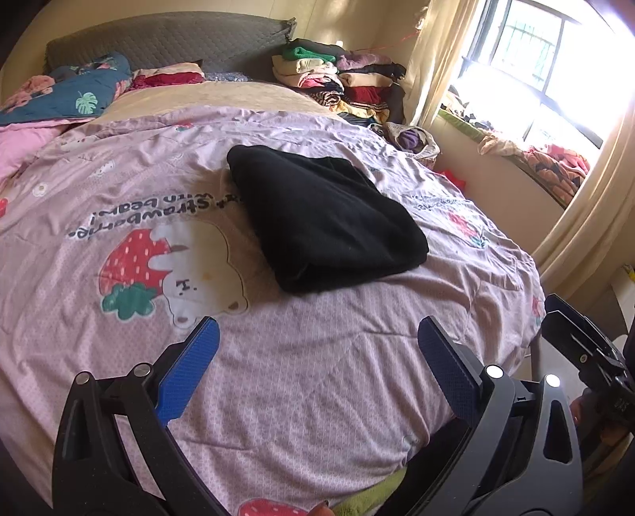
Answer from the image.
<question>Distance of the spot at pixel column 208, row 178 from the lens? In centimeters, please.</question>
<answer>~34.2 cm</answer>
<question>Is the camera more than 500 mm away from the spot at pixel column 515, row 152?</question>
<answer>yes</answer>
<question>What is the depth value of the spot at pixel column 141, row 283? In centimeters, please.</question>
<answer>~18.8 cm</answer>
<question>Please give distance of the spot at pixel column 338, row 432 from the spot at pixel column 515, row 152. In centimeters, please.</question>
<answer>~186.7 cm</answer>
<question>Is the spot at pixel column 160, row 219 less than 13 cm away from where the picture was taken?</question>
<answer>no</answer>
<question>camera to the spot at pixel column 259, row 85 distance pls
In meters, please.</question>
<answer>~1.276 m</answer>
